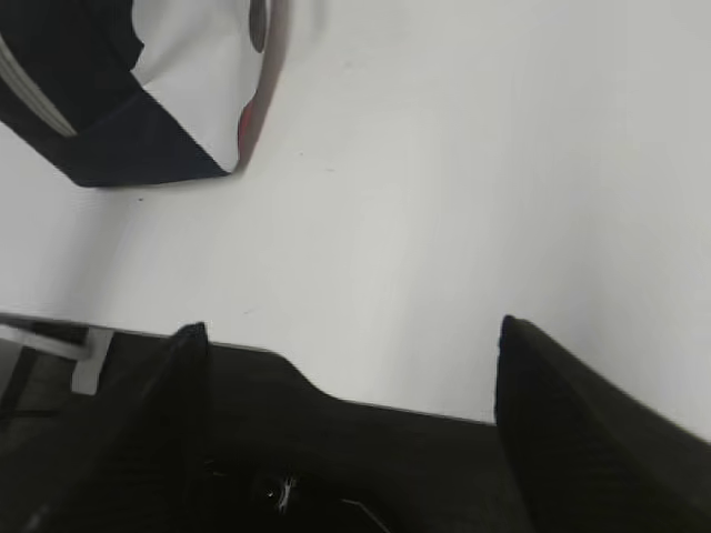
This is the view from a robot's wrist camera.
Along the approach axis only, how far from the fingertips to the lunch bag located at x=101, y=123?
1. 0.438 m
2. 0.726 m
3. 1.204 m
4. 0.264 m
4
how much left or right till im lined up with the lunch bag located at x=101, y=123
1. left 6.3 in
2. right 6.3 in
1
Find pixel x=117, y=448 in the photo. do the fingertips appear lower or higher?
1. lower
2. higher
2
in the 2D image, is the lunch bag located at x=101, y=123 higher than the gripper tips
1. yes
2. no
1
